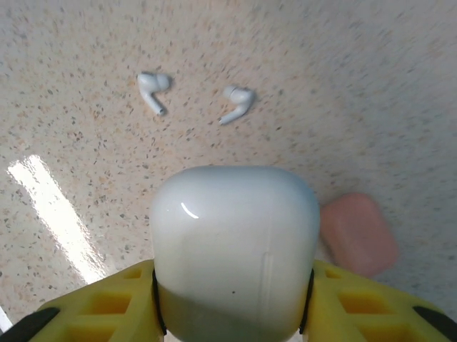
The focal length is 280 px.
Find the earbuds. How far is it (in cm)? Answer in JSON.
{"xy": [237, 102], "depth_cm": 20.7}
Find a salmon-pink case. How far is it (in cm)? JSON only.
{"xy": [358, 235], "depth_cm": 19.4}
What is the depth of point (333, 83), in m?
0.226
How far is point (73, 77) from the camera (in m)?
0.209
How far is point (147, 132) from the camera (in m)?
0.210
